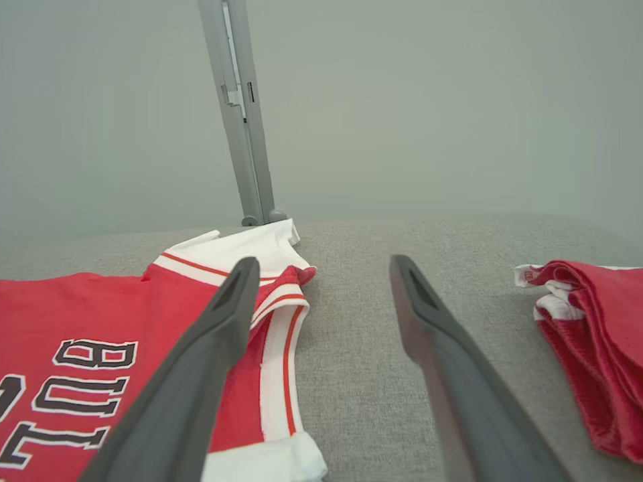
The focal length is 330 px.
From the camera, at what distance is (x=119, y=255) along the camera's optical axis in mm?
365

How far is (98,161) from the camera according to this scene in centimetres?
66.1

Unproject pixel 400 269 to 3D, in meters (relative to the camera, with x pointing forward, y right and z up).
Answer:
(0.100, 0.023, -0.009)

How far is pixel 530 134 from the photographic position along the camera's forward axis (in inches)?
25.00

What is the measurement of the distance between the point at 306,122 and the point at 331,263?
39.7 cm

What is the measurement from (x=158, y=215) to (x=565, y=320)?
29.02 inches

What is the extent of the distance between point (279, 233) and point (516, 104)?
1.772ft

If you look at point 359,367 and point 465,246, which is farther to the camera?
point 465,246

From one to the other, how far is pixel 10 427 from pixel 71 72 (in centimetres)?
63.4

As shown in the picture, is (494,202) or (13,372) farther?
(494,202)

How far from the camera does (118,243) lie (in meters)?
0.40

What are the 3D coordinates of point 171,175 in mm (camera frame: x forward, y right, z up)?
(677, -313, 137)

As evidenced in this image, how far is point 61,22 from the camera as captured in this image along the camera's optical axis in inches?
21.09

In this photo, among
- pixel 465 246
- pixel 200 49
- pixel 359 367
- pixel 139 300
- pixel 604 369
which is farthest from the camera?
pixel 200 49

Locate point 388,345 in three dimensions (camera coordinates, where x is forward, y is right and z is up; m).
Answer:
(0.236, 0.047, -0.074)

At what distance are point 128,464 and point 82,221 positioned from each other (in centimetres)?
85.9

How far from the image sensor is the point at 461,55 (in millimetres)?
570

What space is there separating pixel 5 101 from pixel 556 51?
1017 millimetres

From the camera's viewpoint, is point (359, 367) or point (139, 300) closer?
point (359, 367)

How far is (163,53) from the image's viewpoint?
1.848 feet

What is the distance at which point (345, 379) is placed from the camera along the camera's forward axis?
21.3 cm

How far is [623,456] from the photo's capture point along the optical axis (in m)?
0.17

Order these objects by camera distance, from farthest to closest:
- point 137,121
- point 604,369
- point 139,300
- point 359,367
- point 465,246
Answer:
point 137,121
point 465,246
point 139,300
point 359,367
point 604,369
